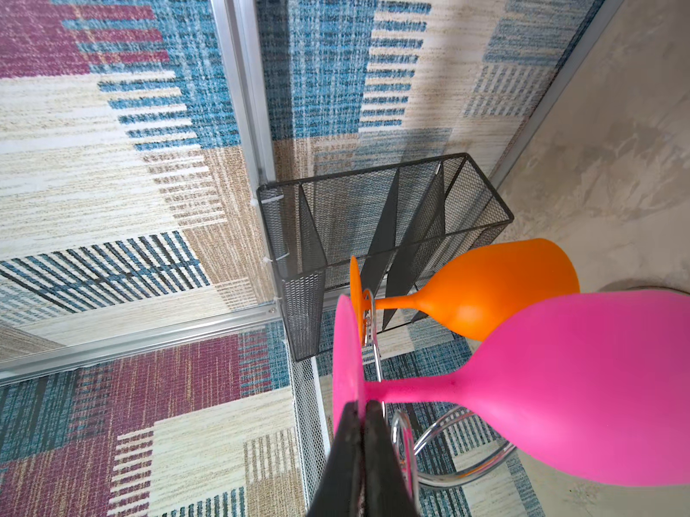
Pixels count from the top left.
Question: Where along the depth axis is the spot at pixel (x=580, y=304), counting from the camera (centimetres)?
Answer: 12.1 cm

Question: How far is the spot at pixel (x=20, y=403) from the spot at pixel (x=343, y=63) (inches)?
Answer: 31.7 in

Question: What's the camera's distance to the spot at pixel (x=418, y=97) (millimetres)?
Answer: 362 mm

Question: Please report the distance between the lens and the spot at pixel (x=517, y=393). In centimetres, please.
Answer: 11.4 cm

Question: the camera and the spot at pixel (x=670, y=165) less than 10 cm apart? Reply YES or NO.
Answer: NO

